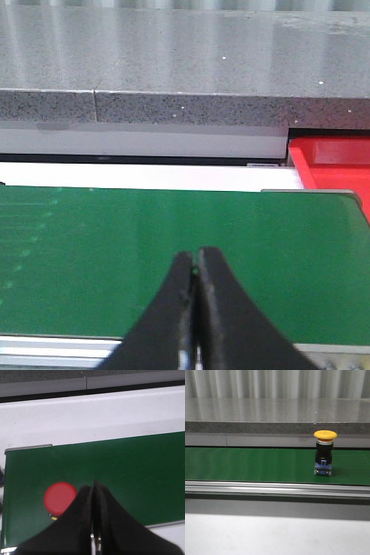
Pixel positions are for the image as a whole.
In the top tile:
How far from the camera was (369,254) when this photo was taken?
29.4 centimetres

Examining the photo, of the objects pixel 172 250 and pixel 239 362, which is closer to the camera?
pixel 239 362

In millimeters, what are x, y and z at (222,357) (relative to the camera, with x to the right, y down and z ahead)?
(6, 26, 70)

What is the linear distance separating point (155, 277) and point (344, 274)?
11.7 centimetres

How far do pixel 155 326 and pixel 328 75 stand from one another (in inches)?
21.23

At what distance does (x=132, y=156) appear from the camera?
0.56 m

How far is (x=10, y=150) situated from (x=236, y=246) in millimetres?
369

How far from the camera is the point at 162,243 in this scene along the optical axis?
0.30 m

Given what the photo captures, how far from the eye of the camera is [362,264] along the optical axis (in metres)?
0.28

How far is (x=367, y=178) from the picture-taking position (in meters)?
0.52

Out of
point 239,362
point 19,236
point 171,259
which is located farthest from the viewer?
point 19,236

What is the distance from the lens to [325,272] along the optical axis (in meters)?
0.28

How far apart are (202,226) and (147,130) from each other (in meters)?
0.24

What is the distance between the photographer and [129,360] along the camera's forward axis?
7.0 cm

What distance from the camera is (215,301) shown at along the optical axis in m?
0.09

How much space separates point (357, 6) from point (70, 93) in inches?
30.31

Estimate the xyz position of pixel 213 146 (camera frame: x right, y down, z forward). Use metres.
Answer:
(0.035, -0.048, 0.545)

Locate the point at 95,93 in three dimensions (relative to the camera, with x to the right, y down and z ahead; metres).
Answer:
(-0.100, -0.103, 0.500)

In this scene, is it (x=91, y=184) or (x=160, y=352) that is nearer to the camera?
(x=160, y=352)

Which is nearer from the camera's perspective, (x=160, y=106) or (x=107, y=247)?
(x=107, y=247)

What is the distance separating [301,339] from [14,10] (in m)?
0.93

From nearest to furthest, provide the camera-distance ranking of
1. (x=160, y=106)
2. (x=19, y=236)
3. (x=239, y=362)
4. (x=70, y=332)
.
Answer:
(x=239, y=362), (x=70, y=332), (x=19, y=236), (x=160, y=106)

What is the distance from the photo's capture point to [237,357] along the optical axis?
2.71 inches
